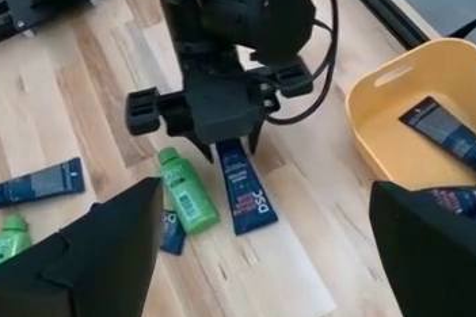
Input: the 3d offset from hand to the green bottle seen at (193, 206) in hand frame
Report lengths in cm.
Output: left by 4.5, down by 18.2 and forward by 29.4
Input: Would a move to the left bring the gripper in line with the dark navy tube seen at (429, 118)? Reply YES or NO.
Output: NO
Input: How far into the scene is the yellow bin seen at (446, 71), counting from the camera? Report lengths in cm. Just the number.
Output: 45.8
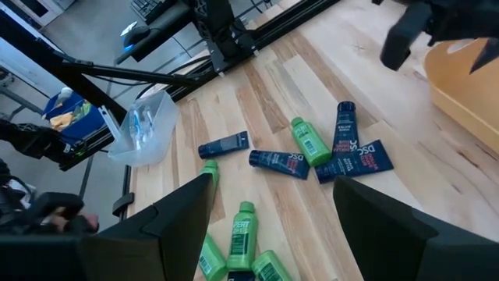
Input: Would a move to the left bring the gripper in line with the green bottle seen at (309, 140)? Reply YES or NO.
Output: NO
Input: How far into the scene is the green bottle seen at (309, 140), counting from the camera? Report lengths in cm. Just the number.
Output: 41.0
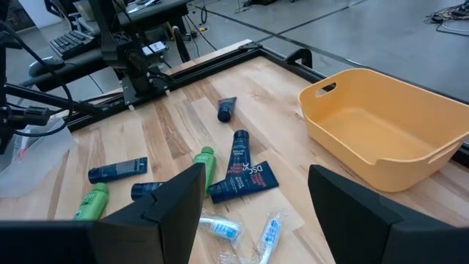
Input: Would a move to the left bring the gripper in line with the handle seen at (450, 149)? Reply YES or NO.
Output: NO
Input: How far into the scene is the green bottle seen at (93, 202), counting from the camera? Report lengths in cm. Just the number.
Output: 38.7
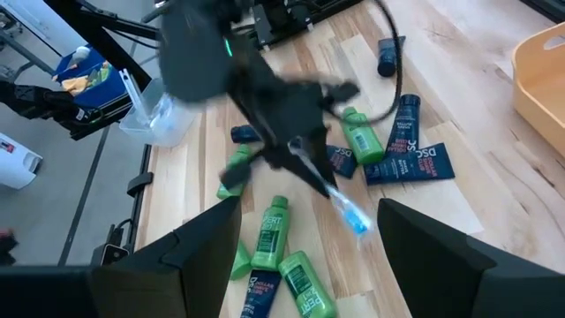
Input: Would a move to the left bring the gripper in line with the dark navy tube seen at (422, 164)? Reply YES or NO.
Output: NO
Input: How far into the scene is the green bottle seen at (314, 304), counting from the camera? Report lengths in cm. Just the number.
Output: 30.6
